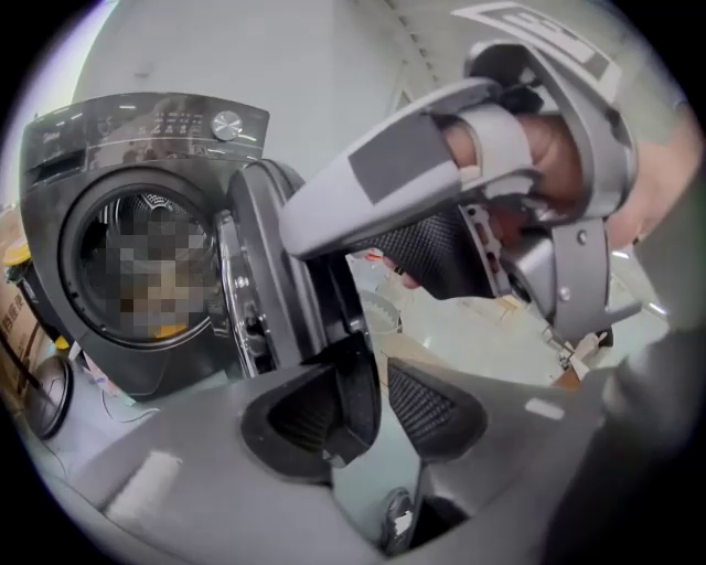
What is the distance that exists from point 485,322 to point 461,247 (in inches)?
114.63

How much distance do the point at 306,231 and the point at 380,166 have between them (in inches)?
1.79

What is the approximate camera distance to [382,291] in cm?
204.1

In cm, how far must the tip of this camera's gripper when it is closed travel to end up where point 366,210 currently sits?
9.4

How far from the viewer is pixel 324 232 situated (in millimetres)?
75

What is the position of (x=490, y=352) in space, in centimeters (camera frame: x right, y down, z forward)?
(171.7, 91.7, 167.5)

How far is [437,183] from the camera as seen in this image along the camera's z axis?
5.0cm

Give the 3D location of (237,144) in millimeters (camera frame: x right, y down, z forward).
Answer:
(-254, -296, 251)

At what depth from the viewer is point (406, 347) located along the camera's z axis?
1.14 meters

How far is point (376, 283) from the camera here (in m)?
1.25

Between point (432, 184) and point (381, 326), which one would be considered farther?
point (381, 326)

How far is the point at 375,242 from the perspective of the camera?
0.13m

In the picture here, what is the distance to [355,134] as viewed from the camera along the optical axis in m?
1.21

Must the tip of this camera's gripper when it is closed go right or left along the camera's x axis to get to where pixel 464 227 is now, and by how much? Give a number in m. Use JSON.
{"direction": "right", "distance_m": 0.074}

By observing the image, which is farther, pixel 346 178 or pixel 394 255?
pixel 394 255

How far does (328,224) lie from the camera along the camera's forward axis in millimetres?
72

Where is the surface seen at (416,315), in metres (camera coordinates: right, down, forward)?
(0.715, 0.404, 1.866)

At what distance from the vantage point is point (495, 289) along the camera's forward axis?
10.6cm

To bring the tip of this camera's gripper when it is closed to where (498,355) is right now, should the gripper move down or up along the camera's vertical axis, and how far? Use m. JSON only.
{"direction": "down", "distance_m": 0.916}

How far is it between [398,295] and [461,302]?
123.7 centimetres

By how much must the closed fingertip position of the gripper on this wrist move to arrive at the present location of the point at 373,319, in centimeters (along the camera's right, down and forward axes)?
(9.3, 16.7, 81.4)

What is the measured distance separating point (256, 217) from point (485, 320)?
308.1 cm

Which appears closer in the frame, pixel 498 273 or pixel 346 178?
pixel 346 178

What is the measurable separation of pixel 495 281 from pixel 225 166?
0.49 m

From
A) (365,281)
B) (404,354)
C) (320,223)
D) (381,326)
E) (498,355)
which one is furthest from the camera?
(498,355)

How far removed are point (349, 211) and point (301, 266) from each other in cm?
4.5

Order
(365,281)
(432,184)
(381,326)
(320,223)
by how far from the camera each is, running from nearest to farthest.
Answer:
(432,184)
(320,223)
(381,326)
(365,281)
